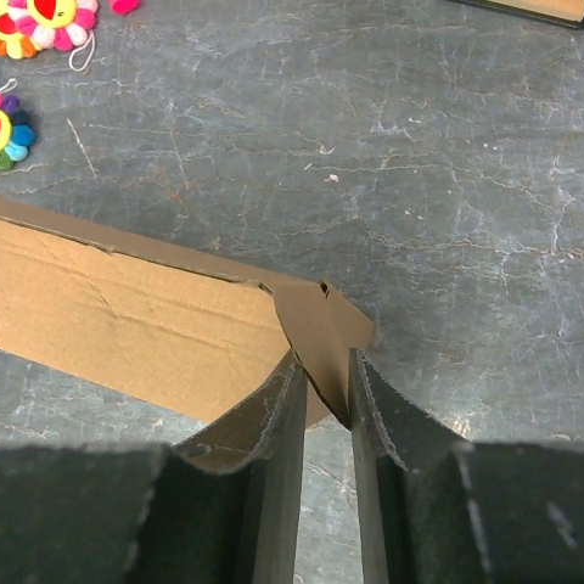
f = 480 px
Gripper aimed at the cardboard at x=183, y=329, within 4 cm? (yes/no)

no

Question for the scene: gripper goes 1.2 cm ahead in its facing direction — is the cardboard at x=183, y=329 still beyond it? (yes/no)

yes

